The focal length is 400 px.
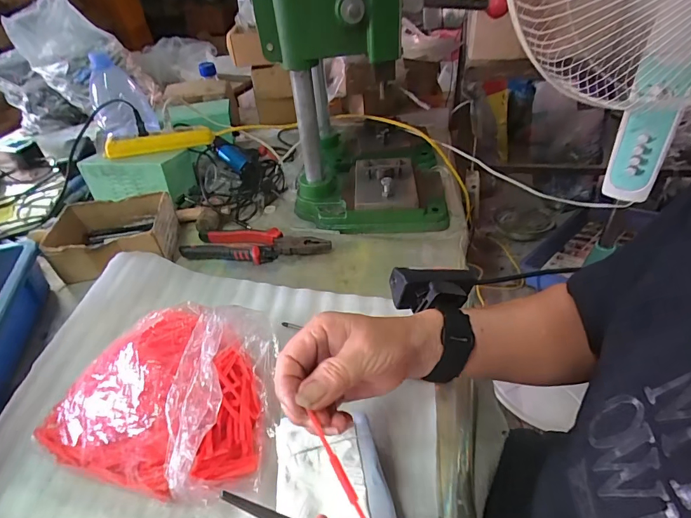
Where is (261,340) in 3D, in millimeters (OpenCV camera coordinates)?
(-85, 83, 410)

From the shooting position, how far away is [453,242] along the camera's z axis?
0.612m

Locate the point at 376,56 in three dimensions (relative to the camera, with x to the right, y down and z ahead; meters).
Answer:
(0.041, -0.270, 0.533)

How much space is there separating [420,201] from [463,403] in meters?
0.331

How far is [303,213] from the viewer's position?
703 millimetres

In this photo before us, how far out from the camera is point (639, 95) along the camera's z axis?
1.621 feet

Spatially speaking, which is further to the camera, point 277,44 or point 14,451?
point 277,44

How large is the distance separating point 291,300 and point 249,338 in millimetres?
134

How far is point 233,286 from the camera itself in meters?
0.559

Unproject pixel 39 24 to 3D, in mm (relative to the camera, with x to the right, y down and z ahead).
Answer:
(-701, -538, 918)

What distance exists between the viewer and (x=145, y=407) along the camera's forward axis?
1.079ft

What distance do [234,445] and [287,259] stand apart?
11.42 inches

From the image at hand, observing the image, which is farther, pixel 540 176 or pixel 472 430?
pixel 540 176

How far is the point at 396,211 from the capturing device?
2.070 ft

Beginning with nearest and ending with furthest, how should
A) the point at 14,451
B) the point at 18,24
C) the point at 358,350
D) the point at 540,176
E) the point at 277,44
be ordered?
1. the point at 358,350
2. the point at 14,451
3. the point at 277,44
4. the point at 18,24
5. the point at 540,176

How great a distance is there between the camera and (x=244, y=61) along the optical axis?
1.044 meters

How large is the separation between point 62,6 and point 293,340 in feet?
3.764

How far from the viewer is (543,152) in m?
1.636

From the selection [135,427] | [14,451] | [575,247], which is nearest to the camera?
[135,427]

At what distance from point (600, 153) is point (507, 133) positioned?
43.8 cm

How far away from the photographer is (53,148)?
3.663 ft

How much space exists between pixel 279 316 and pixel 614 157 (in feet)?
1.852

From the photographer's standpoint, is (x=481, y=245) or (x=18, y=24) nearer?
(x=18, y=24)
